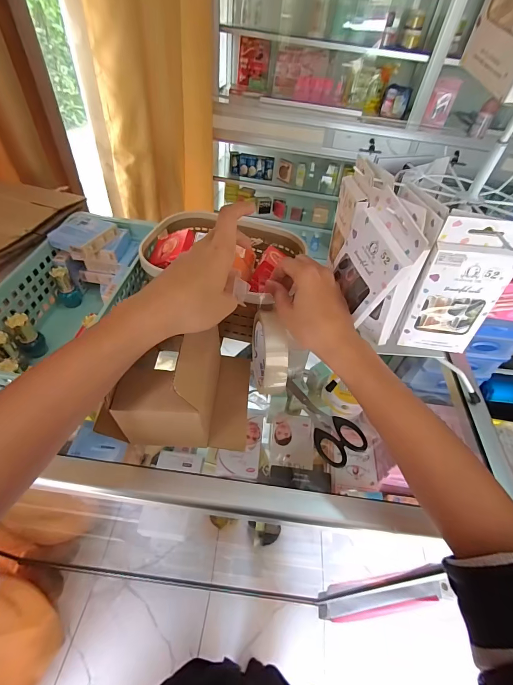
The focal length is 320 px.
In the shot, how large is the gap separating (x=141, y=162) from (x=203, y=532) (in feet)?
4.081

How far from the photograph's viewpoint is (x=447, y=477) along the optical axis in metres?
0.255

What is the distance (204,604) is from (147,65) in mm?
1638

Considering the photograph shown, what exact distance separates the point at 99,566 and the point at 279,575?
0.623 metres

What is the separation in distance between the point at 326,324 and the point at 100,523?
1.231 meters

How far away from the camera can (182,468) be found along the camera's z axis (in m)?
0.516

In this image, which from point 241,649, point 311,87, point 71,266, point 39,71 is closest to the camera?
point 71,266

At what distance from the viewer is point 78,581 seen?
3.524 ft

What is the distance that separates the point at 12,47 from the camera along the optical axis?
0.535 meters

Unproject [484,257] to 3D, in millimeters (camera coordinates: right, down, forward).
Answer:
(191, -72, 270)

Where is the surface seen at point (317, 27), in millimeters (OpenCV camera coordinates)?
(255, -1308, 1344)

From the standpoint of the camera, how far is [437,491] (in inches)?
10.32

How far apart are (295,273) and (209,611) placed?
1224 mm

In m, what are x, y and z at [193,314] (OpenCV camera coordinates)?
(-0.048, -0.021, 0.248)

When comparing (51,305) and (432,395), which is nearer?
(51,305)

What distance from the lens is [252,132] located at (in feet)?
5.079

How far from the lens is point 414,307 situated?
1.050 ft

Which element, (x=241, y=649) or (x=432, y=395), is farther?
(x=241, y=649)

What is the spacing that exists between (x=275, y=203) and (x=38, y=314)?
1.533m

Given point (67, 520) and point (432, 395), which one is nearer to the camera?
point (432, 395)

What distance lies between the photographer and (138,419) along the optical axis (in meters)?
0.303

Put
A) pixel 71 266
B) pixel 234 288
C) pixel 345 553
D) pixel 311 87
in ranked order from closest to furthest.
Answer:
pixel 234 288
pixel 71 266
pixel 345 553
pixel 311 87

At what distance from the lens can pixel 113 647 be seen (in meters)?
0.999
